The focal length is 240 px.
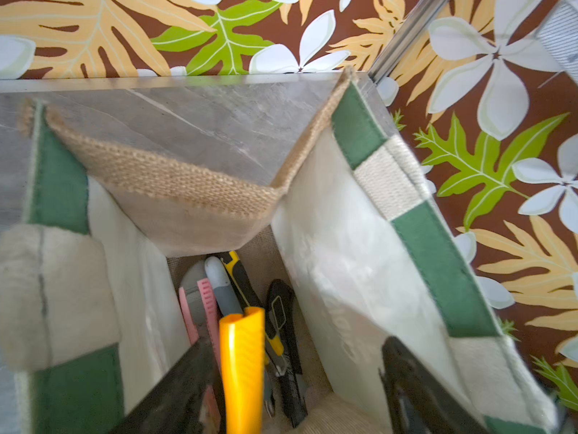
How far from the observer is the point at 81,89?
0.32 meters

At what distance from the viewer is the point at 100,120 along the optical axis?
0.31m

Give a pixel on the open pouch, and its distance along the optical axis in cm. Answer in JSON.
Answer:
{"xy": [192, 187], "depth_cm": 10.3}

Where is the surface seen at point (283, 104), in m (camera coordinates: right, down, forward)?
(-0.010, -0.190, 0.436)

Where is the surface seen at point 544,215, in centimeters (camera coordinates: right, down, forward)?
(44.8, -0.2, 40.9)

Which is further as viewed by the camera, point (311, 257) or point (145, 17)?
point (145, 17)

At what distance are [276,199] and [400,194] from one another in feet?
0.24

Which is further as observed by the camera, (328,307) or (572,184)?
(572,184)

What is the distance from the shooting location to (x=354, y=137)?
14.7 centimetres

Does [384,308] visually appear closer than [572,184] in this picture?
Yes

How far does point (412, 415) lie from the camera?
0.08m

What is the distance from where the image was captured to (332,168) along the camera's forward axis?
6.65 inches

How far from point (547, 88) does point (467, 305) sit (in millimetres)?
458

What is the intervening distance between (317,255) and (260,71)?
0.39m

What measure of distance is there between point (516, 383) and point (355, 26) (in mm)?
538

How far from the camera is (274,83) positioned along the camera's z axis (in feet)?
1.46

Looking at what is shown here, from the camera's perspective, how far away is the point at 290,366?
285 mm

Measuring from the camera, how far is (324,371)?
0.30 meters
